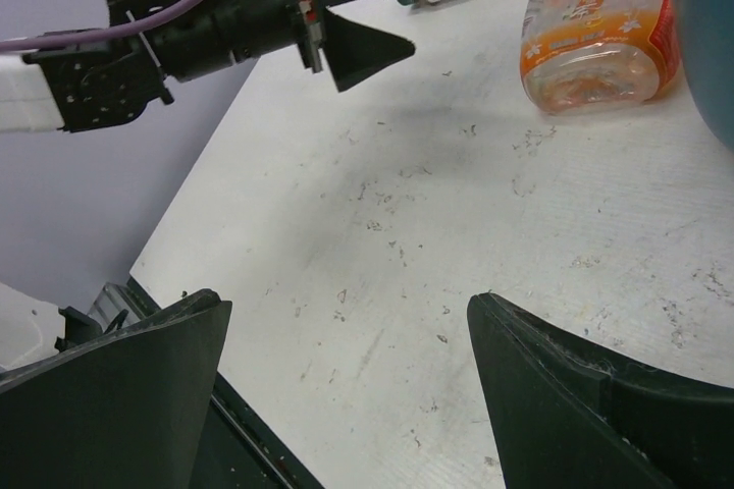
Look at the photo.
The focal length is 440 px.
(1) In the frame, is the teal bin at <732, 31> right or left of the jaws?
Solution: right
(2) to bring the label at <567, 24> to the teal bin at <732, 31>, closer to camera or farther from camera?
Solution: closer
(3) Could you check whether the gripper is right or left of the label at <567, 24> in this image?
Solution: left
